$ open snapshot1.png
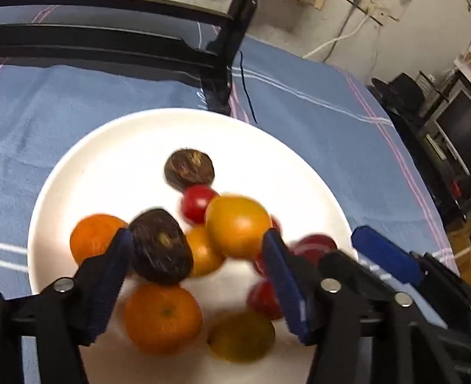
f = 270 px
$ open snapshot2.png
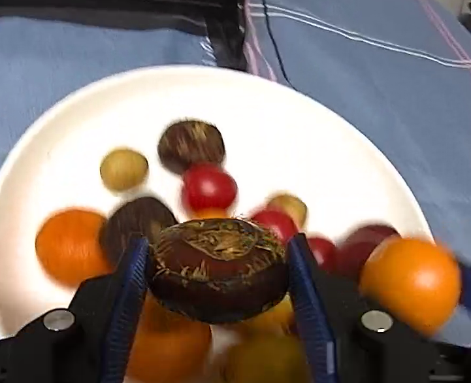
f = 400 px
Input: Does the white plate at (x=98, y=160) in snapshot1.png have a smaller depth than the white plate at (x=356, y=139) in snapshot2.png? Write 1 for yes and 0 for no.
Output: 1
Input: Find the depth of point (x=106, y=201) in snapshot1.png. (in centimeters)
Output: 18.2
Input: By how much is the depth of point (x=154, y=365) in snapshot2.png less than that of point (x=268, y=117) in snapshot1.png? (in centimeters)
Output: 19.8
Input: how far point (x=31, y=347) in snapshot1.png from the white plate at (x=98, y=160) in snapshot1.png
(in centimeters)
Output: 15.0
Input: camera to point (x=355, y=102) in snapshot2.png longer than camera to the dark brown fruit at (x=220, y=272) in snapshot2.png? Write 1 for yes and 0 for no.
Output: 1
